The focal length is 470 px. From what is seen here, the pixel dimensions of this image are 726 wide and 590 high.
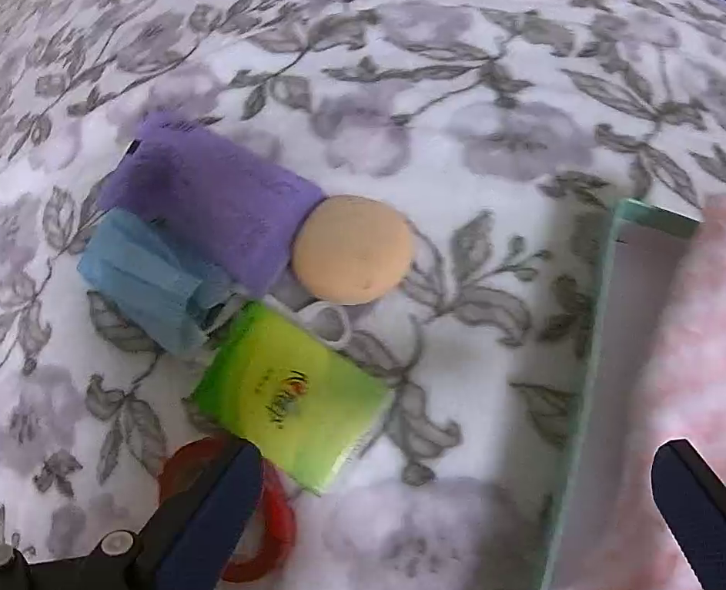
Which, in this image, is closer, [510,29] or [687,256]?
[687,256]

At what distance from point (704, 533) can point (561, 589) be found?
100mm

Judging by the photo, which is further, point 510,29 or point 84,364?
point 510,29

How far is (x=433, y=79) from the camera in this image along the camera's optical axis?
0.25 metres

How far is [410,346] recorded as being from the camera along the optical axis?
0.625 feet

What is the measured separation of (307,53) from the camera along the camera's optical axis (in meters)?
0.27

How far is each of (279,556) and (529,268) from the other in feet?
0.51

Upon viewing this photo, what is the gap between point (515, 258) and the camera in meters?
0.20

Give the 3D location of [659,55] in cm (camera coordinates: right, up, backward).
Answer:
(19.2, 16.8, -24.5)

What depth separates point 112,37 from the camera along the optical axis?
1.047ft

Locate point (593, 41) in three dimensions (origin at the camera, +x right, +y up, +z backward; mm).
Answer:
(141, 168, -248)

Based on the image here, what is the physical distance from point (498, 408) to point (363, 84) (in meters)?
0.19

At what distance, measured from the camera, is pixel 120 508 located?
0.18 m

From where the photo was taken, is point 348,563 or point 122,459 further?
point 122,459

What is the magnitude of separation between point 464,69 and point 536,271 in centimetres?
13.4

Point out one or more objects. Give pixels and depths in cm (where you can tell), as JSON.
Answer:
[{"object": "green-rimmed white tray", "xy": [592, 397]}, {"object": "beige puff", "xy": [353, 260], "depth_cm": 19.2}, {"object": "blue cloth", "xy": [149, 282], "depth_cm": 18.6}, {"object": "purple cloth", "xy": [211, 205], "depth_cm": 18.9}, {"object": "green tissue pack", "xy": [292, 397], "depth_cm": 16.3}, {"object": "red tape ring", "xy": [272, 538]}]

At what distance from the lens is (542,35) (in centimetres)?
25.1

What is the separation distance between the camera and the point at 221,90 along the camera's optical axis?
0.26 m
